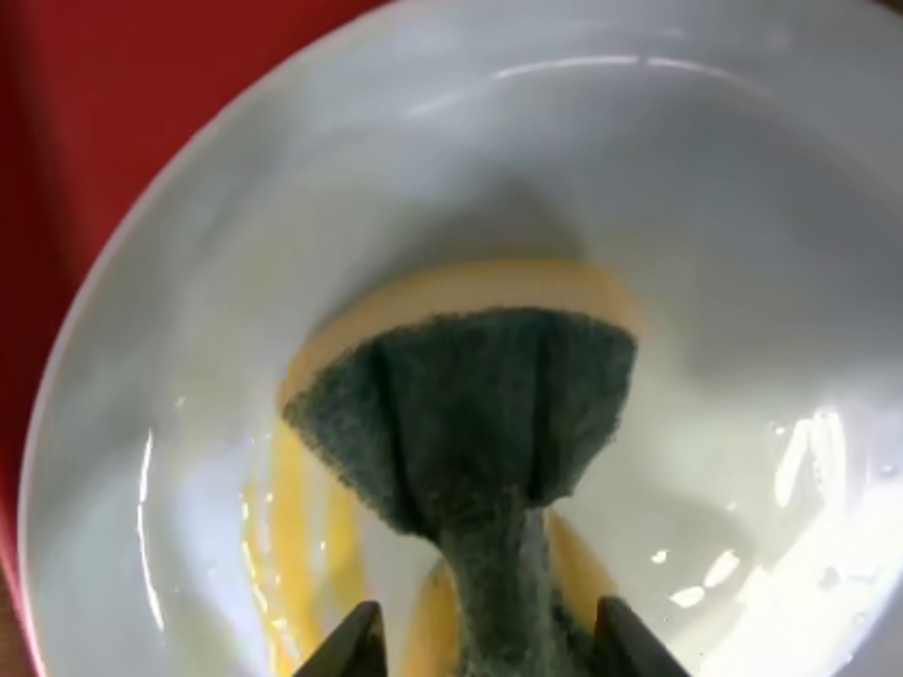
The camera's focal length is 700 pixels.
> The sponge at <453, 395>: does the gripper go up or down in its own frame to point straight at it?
up
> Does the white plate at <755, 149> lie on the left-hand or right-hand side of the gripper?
right
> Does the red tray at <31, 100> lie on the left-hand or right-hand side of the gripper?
left
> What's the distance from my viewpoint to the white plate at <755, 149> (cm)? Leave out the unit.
12.1
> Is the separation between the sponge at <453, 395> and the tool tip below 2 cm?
no
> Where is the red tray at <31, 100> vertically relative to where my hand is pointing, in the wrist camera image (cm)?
6.6 up
